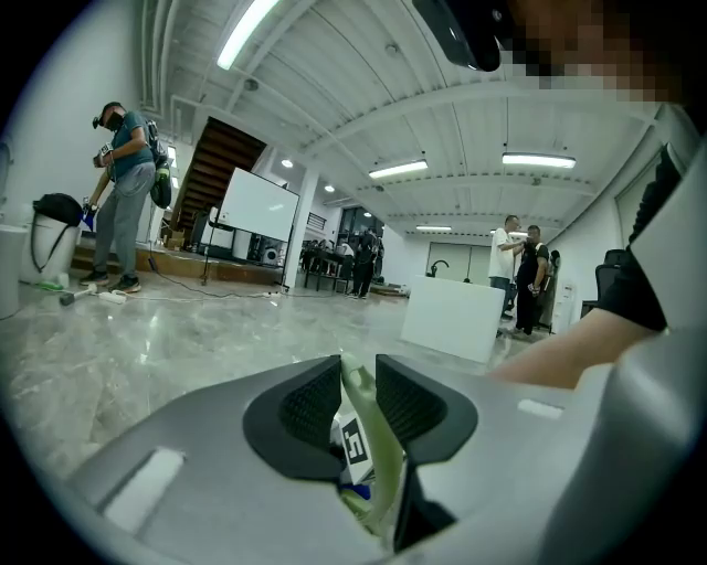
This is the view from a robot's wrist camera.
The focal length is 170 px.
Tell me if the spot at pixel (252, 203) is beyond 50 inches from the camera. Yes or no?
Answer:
Yes.
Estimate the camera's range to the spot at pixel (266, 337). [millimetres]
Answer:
888
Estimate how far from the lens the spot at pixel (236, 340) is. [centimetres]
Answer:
74.6
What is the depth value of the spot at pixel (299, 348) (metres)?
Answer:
0.864
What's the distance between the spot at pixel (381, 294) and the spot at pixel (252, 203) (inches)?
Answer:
174.4
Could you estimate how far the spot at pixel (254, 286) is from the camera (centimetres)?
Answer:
234.5
